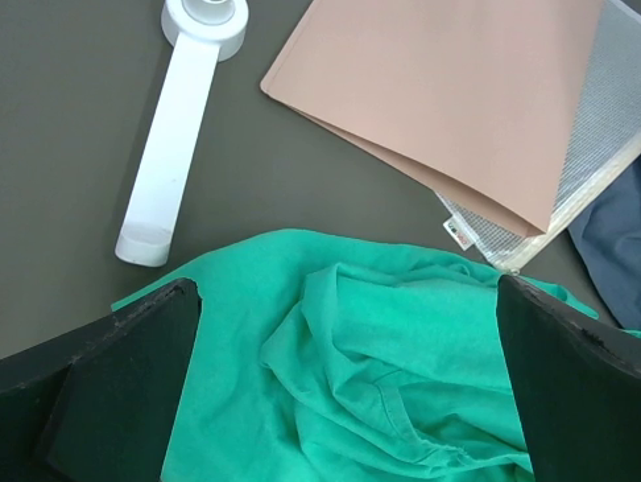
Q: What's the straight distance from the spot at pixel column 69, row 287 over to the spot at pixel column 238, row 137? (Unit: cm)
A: 14.4 centimeters or so.
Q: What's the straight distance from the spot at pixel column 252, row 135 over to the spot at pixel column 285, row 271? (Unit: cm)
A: 11.1 centimeters or so.
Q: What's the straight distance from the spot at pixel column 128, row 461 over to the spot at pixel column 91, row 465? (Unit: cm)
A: 1.5 centimeters or so.
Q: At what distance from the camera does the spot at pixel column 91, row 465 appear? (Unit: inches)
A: I'd estimate 3.6 inches.
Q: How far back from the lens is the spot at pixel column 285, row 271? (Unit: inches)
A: The depth is 12.2 inches.
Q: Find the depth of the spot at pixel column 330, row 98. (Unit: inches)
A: That's 14.9 inches.
